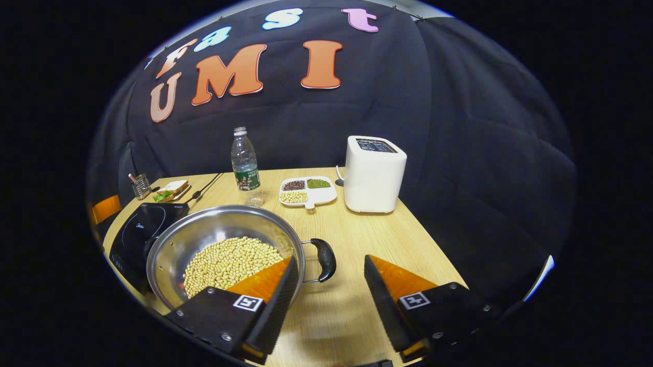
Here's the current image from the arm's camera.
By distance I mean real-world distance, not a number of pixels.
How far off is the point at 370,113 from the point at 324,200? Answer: 494 millimeters
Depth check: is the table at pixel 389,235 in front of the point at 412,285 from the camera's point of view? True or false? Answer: False
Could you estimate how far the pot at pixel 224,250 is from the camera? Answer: 233 millimeters
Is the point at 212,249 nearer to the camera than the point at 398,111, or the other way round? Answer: The point at 212,249
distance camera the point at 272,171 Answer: 603 millimeters
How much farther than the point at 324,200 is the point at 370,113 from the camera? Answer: 232 millimeters
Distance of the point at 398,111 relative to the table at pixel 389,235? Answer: 616 millimeters
